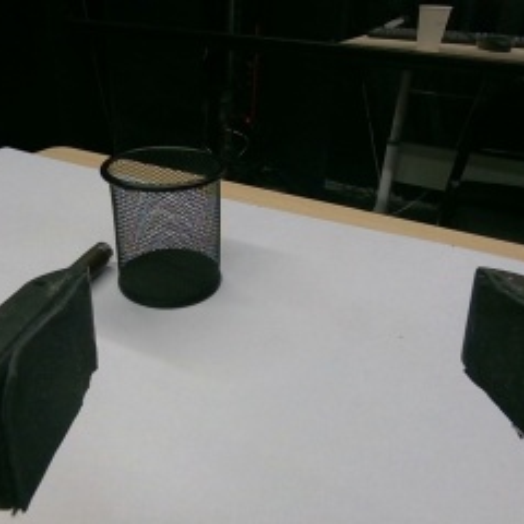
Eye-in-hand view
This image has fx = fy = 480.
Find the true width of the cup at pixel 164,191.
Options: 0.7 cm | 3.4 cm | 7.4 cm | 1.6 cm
7.4 cm
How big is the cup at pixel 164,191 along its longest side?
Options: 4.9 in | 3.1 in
4.9 in
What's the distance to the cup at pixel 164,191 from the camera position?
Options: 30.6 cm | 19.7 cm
30.6 cm
